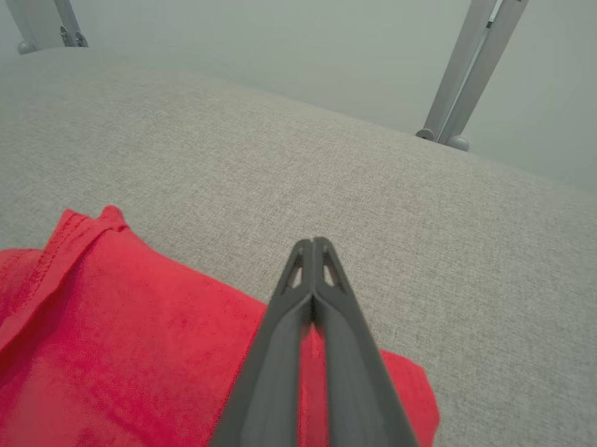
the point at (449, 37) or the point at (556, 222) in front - The point at (556, 222).
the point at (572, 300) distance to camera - 20.1 cm.
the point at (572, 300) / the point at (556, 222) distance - 8.5 cm.
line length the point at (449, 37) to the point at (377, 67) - 12.7 cm.
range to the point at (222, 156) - 27.3 cm.
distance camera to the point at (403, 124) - 61.7 cm.
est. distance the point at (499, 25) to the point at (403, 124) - 21.6 cm.
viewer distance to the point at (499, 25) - 45.4 cm.
